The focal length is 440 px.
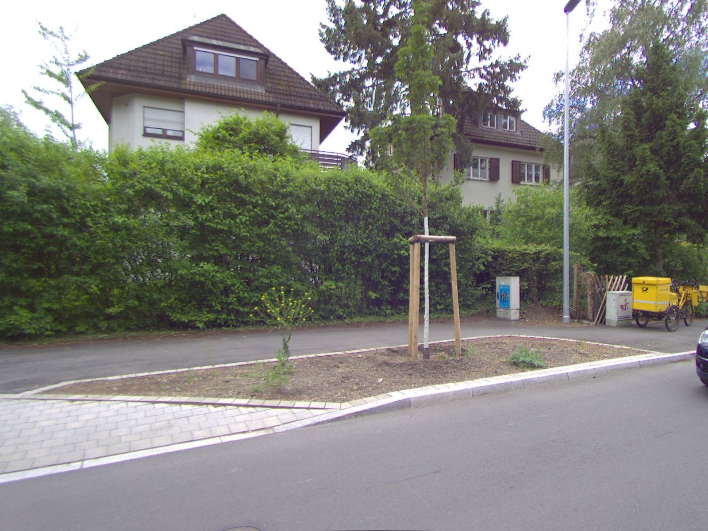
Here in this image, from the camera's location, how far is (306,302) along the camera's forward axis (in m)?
11.0

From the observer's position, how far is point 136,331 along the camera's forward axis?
28.4 feet

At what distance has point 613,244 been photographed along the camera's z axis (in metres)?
13.3

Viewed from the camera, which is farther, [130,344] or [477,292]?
[477,292]

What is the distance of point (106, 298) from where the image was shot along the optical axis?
917 cm

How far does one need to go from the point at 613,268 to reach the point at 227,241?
39.7ft

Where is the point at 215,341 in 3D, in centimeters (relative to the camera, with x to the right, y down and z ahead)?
(-246, 132, 797)

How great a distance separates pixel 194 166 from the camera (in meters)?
9.40

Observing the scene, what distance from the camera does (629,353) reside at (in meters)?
7.04

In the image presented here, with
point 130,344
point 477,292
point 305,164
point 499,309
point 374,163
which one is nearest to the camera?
point 374,163

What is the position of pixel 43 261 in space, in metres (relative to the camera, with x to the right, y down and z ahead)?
(-6.30, -0.08, 9.30)

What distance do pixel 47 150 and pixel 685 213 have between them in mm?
15875

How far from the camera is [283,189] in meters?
9.67

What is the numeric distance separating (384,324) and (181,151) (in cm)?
572

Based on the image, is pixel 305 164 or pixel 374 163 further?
pixel 305 164

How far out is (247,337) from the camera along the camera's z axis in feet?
27.1

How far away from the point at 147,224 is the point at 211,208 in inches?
47.5

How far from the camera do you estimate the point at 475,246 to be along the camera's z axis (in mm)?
12761

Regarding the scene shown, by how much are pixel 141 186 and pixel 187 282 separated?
1.99 metres

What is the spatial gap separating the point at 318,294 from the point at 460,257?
4.52 metres

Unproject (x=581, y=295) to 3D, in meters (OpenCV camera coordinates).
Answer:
(6.71, 0.86, 12.44)

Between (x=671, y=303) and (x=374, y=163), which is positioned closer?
(x=374, y=163)

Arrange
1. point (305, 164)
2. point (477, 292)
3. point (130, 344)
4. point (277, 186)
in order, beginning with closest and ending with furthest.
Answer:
point (130, 344) → point (277, 186) → point (305, 164) → point (477, 292)
